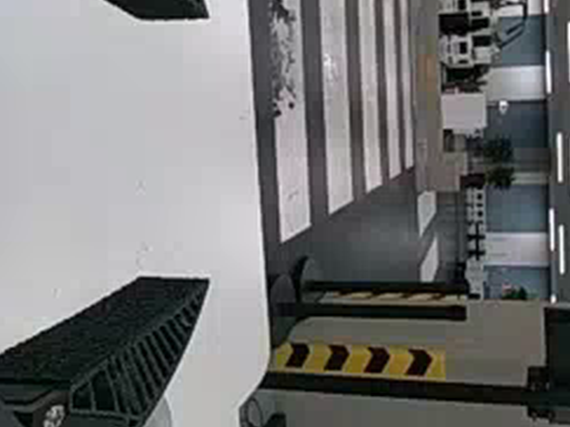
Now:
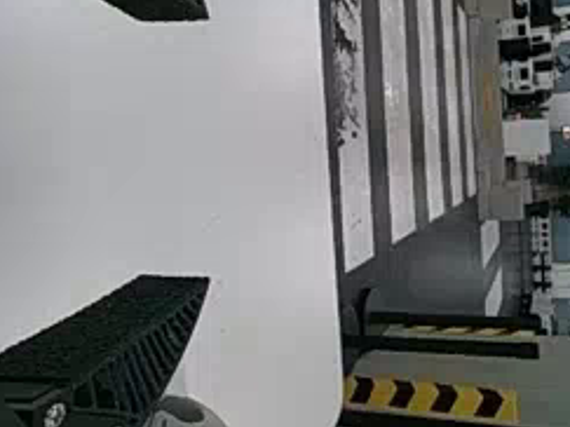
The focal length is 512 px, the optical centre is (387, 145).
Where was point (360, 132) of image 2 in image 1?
[297, 103]
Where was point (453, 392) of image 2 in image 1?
[386, 354]
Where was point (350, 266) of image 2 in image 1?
[286, 236]
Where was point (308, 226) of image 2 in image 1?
[234, 194]
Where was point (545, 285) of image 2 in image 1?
[479, 253]
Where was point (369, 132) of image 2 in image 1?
[306, 104]
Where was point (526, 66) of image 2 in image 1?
[465, 41]
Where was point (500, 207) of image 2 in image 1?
[437, 178]
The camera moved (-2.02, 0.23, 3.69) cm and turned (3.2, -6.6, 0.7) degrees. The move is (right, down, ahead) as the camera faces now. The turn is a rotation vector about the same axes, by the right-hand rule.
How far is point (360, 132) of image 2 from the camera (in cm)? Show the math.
In image 1: (297, 103)
Lens distortion: small
With the camera's turn undone = (297, 103) rotated by (-3.2, 6.6, -0.7) degrees = (357, 133)
Disparity in x = 357 - 360 = -3 px, too small to triangulate
Depth ≈ 273.4 cm
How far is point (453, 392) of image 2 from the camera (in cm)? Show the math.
In image 1: (386, 354)
Lens distortion: small
With the camera's turn undone = (386, 354) rotated by (-3.2, 6.6, -0.7) degrees = (449, 389)
Disparity in x = 449 - 453 = -4 px, too small to triangulate
Depth ≈ 215.0 cm
